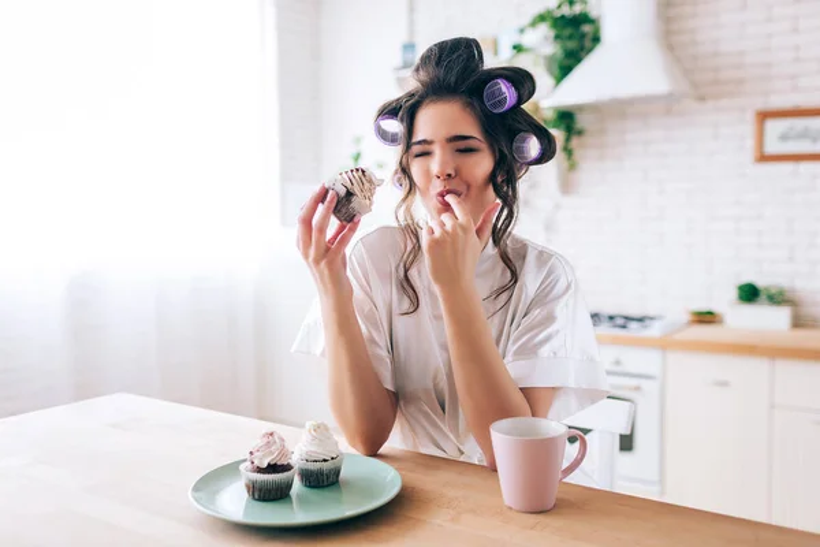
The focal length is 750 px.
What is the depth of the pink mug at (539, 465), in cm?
100.6
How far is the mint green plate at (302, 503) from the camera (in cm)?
104.7
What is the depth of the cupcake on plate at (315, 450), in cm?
111.0
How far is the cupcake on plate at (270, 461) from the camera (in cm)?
105.8
